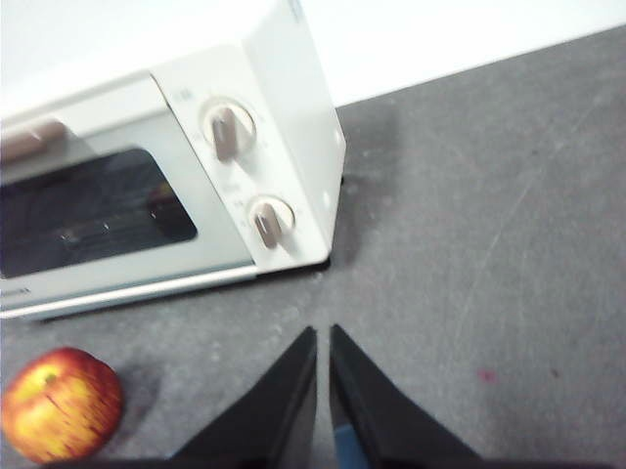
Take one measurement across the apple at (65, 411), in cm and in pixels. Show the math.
Real span ≈ 7.8 cm
Edge pixels: (23, 369), (101, 447)
Span in pixels = sqrt((101 - 23)^2 + (447 - 369)^2) = 110 px
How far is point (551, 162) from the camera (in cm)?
41.9
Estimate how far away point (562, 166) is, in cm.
40.9
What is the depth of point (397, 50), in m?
0.662
